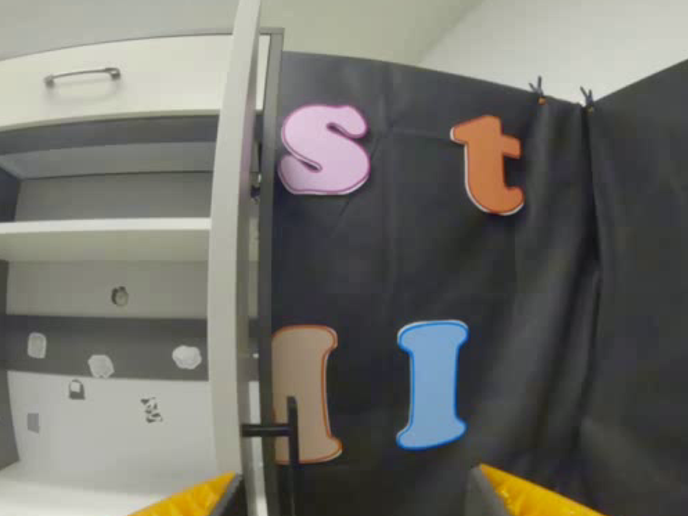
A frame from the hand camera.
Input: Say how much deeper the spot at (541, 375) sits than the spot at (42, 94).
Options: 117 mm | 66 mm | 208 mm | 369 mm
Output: 369 mm
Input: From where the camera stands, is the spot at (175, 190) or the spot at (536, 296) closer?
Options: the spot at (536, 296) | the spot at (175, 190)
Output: the spot at (175, 190)
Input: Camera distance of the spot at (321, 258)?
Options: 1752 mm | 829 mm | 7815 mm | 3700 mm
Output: 829 mm
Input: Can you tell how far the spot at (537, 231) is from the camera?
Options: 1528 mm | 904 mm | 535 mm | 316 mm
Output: 904 mm
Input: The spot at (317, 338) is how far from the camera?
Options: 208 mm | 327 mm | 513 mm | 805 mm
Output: 805 mm
